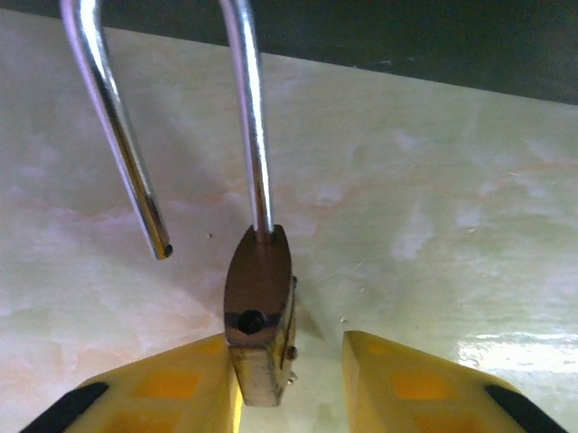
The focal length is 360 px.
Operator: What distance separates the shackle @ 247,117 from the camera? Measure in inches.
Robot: 2.7 in
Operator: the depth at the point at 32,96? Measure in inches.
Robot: 4.3 in
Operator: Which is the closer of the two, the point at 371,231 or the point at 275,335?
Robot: the point at 275,335
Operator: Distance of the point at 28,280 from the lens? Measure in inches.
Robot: 4.5 in
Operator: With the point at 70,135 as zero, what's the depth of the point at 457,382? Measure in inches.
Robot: -1.6 in
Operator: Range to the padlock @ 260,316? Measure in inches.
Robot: 2.9 in
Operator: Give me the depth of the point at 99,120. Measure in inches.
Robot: 4.1 in
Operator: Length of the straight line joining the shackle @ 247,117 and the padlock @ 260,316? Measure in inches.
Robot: 1.6 in
